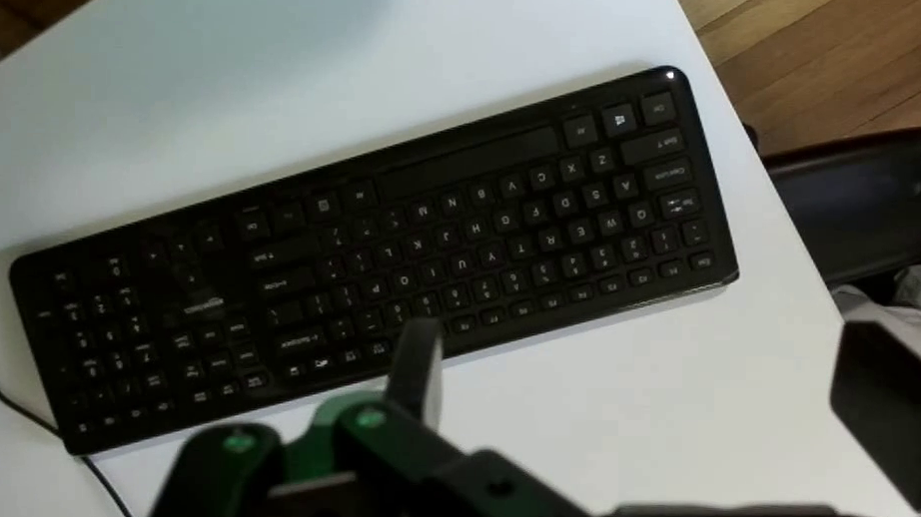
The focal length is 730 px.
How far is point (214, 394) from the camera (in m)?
0.480
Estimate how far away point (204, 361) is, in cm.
47.8
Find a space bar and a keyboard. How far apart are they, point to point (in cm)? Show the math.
Space bar: at (532, 145), depth ~ 44.3 cm
Keyboard: at (527, 222), depth ~ 44.8 cm
Offset in the image plane ~ 4.6 cm
Depth offset = 44.8 - 44.3 = 0.5 cm
Distance = sqrt(offset in the image plane**2 + depth offset**2) = sqrt(4.6**2 + 0.5**2) = 4.6 cm
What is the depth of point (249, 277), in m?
0.468
